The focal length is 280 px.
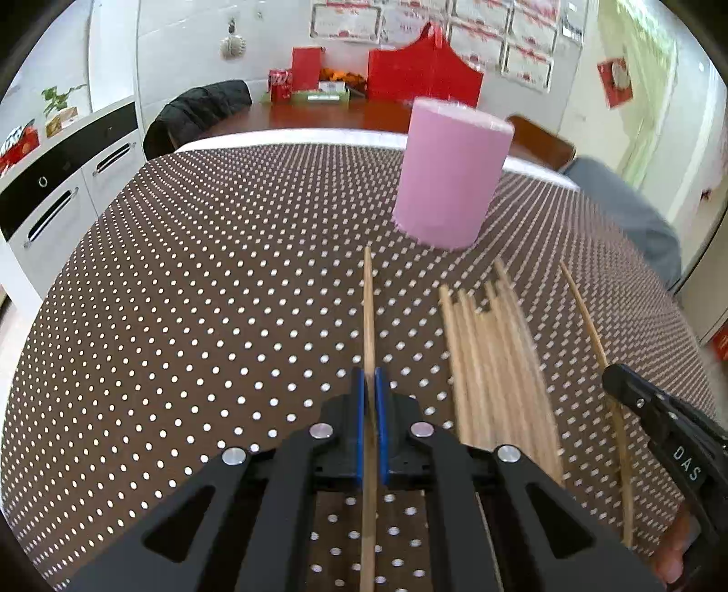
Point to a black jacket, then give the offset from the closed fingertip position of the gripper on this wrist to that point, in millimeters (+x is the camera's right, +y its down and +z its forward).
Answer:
(200,109), offset (-433, -545, 371)

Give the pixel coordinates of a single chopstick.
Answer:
[369,296]

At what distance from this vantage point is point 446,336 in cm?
16.2

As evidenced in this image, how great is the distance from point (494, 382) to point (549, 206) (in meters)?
0.331

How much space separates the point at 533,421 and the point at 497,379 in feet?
0.110

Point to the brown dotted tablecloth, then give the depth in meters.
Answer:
(205,273), 0.176 meters

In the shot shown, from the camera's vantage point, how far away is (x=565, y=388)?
0.144 meters

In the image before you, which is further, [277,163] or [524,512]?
[277,163]

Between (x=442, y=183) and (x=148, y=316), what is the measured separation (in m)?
0.218

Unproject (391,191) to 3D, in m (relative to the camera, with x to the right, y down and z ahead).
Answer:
(0.026, -0.120, 0.276)

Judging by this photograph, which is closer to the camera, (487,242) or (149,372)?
(149,372)

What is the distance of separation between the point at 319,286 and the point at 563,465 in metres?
0.189

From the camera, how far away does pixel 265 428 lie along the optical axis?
11.8 cm

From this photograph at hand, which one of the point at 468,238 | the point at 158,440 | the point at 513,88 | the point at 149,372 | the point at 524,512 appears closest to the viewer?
the point at 524,512

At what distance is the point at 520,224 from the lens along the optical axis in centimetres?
27.2

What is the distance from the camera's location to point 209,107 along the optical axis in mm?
534

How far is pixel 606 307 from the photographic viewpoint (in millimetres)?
202

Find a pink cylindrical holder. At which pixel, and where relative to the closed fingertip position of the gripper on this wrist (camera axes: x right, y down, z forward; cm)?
(451, 178), offset (5.6, -11.9, 3.6)

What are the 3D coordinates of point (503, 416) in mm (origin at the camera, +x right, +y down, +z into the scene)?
(72, 59, 128)

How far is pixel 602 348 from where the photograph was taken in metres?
0.168

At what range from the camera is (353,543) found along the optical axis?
87 mm
